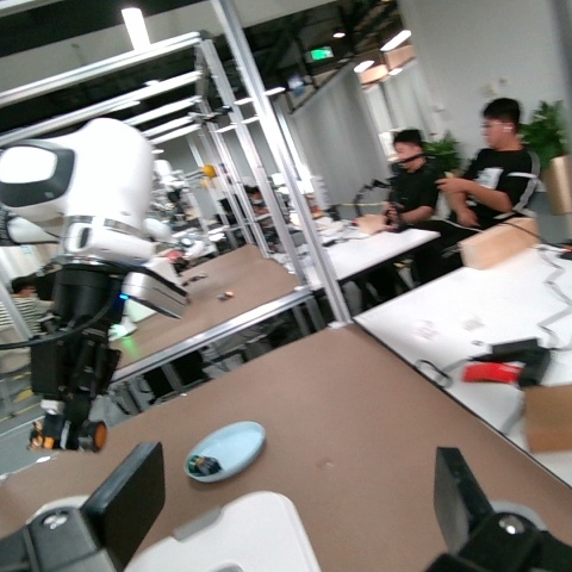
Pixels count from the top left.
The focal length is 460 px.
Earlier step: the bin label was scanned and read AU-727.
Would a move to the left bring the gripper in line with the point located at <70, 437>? Yes
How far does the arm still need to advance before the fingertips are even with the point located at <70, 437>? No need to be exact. 12 in
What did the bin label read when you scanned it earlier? The bin label read AU-727.
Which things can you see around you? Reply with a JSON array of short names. ["white and black robot arm", "light blue plate", "small dark object on the plate", "brown tabletop", "white table", "red and black tool", "cables", "cardboard box", "metal frame", "two people in black shirts", "green plants", "green exit sign", "ceiling lights", "black gripper fingers"]
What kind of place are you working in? I'm in an indoor robotics workspace with several tables and metal frames.
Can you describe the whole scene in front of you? My gripper is above a brown table that holds a light blue plate with a small dark item on it, and another robot arm hangs at the left. To the right is a white table with cables, a red and black tool and a cardboard box. Behind it, two people in black shirts are near the tables, with plants and a grey curtain in the background.
